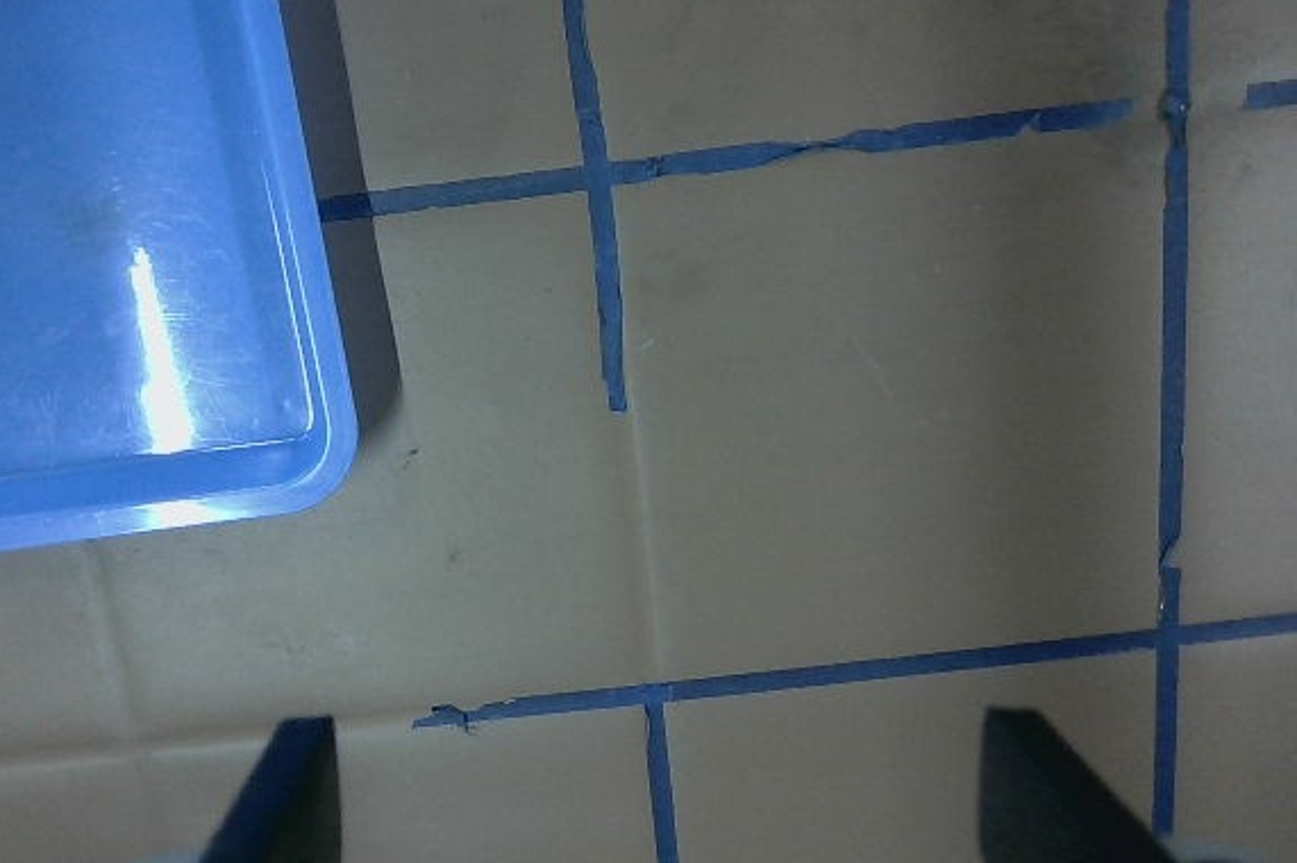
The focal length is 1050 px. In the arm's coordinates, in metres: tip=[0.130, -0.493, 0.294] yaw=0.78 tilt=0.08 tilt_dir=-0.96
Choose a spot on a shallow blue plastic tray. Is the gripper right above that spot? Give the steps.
Shallow blue plastic tray: at (94, 344)
Going straight down, the gripper lands at: (613, 371)
Gap right in the picture ~ -0.222 m
Gap up in the picture ~ 0.016 m
Picture right, in the arm's axes = (cos(yaw), sin(yaw)) = (cos(0.78), sin(0.78)) = (0.711, 0.703)
Picture up, in the arm's axes = (-sin(yaw), cos(yaw)) = (-0.703, 0.711)
Move = gap right * picture right + gap up * picture up = -0.222 * (0.711, 0.703) + 0.016 * (-0.703, 0.711) = (-0.169, -0.145) m
Target = tip + move = (0.130, -0.493) + (-0.169, -0.145) = (-0.039, -0.638) m
Distance to move = sqrt((-0.169)**2 + (-0.145)**2) = 0.223 m
Lined up (within 0.02 m)? 0.223 >= 0.02, so no
